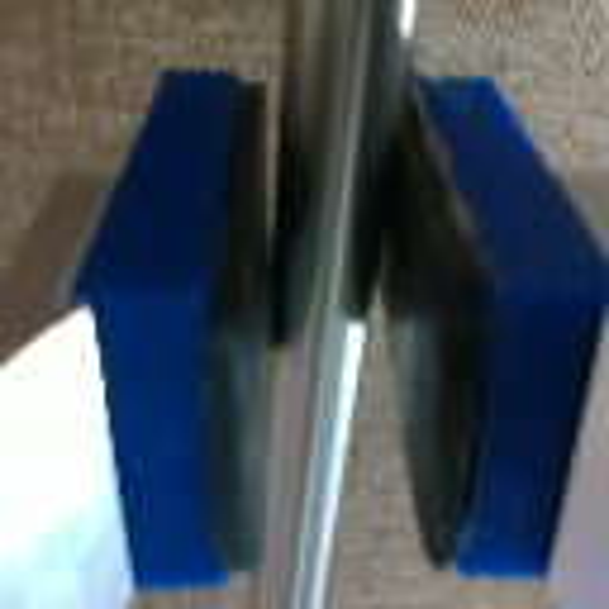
The spot at (83, 59) lies at roughly 276 millimeters from the camera.
Seen from the camera, of the spot at (21, 183) and the spot at (373, 530) the further one is the spot at (373, 530).
The spot at (16, 211) appears at a camera distance of 301 millimeters.
